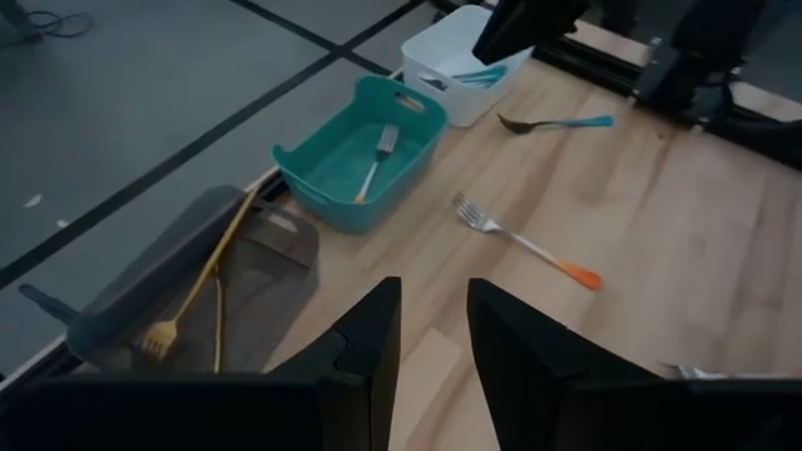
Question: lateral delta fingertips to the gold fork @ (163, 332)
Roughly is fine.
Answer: left: 23 centimetres

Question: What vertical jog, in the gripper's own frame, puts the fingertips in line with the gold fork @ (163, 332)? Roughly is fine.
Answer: down: 16 centimetres

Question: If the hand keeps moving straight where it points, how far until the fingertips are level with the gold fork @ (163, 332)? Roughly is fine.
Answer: approximately 22 centimetres

